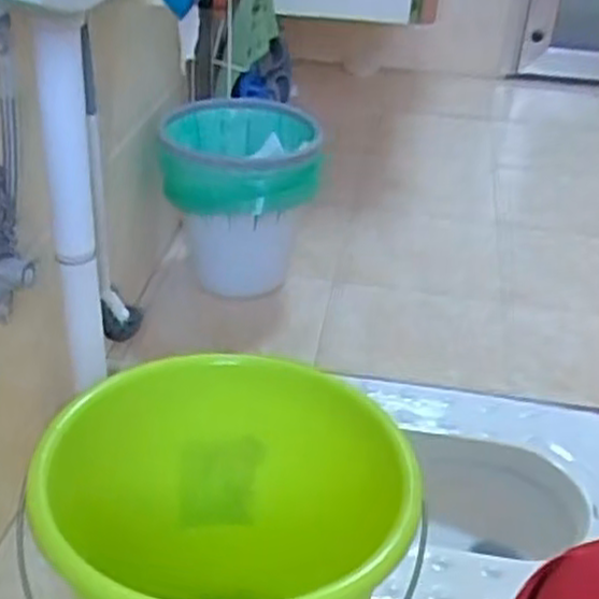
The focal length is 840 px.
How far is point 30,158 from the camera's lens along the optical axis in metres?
0.86

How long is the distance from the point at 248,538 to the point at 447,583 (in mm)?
248

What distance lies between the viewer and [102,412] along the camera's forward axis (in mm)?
767

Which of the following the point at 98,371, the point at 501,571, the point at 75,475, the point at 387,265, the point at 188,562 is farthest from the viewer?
the point at 387,265

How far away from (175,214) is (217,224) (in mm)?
71

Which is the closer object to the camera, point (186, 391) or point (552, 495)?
point (186, 391)

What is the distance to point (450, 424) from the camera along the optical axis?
1.22 m

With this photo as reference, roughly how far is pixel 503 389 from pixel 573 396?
104 mm

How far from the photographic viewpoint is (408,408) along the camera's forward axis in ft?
4.05

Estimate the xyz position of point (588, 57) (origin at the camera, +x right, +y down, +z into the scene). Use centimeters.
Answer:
(77.7, -64.7, 237.4)

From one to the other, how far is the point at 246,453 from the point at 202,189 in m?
0.51

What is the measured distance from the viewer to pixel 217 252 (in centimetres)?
146.3

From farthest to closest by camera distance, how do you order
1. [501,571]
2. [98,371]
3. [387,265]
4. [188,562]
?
[387,265], [98,371], [501,571], [188,562]

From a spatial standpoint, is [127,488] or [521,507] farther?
[521,507]

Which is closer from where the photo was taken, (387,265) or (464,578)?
(464,578)

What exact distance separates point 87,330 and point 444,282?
701 mm

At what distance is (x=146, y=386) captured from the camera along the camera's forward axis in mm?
770

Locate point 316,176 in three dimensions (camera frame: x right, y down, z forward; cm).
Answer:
(2.7, -19.8, 139.5)

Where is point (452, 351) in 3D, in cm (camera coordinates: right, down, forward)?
(23.7, 8.1, 131.5)

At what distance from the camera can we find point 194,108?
1382 millimetres

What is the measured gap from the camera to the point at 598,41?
2416mm

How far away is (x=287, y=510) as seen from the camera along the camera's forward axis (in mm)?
764

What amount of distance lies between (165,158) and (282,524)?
72.0cm
